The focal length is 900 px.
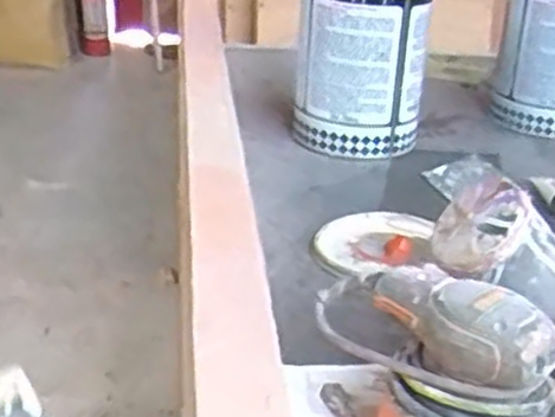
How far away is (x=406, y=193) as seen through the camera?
0.969 m

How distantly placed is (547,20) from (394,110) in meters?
0.238

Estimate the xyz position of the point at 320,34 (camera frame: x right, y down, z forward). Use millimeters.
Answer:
(50, -200, 1044)

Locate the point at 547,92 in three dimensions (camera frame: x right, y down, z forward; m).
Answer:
(0.358, -0.153, 1.174)

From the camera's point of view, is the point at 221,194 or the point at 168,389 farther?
the point at 168,389

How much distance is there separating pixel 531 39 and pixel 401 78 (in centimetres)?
20.6

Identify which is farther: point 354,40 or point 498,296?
point 354,40

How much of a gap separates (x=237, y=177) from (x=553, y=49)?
0.567 m

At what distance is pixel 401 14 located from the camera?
102.8 centimetres

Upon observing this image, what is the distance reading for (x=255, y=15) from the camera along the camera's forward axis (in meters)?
1.912

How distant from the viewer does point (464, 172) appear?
3.356 feet

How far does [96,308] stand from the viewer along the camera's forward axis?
2.001 metres

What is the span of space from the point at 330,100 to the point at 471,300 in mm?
578

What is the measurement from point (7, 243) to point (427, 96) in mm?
1379

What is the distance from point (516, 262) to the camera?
0.600m

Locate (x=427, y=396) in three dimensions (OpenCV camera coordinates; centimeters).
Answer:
(9.1, 11.4, 53.5)

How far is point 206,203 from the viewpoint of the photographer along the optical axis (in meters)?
0.726

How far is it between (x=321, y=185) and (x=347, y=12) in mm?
198

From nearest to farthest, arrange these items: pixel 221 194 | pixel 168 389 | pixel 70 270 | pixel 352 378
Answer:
pixel 352 378, pixel 221 194, pixel 168 389, pixel 70 270

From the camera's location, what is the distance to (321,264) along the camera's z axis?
0.835 metres

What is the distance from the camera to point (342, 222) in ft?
2.981

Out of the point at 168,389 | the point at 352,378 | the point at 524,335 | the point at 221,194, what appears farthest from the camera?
the point at 168,389
